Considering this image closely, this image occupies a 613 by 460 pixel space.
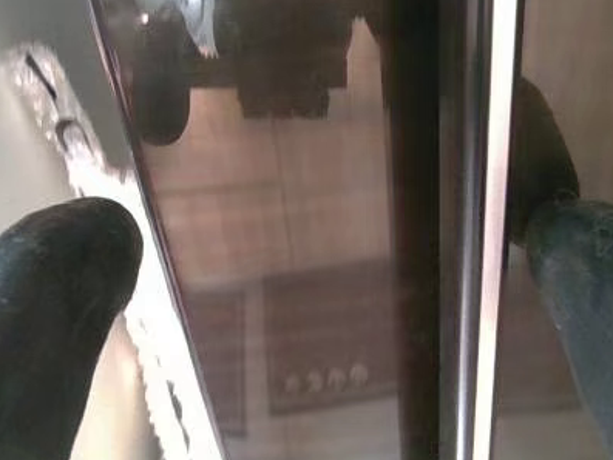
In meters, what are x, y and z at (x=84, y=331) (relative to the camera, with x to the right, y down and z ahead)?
(-0.027, 0.012, 0.076)

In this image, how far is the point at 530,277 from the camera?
10.5 cm

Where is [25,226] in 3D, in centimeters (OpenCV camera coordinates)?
(-3.7, -0.1, 8.2)

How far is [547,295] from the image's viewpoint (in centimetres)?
8.7

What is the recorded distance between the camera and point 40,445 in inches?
2.61

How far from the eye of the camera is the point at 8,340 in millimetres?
62

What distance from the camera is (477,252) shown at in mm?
102

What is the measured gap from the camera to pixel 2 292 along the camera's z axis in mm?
66

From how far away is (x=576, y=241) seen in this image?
84 mm

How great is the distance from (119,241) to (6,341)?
31 millimetres

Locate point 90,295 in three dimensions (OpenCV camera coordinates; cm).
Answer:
(-2.7, 0.8, 7.8)

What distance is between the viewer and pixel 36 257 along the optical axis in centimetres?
7.4

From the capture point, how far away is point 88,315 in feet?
0.253
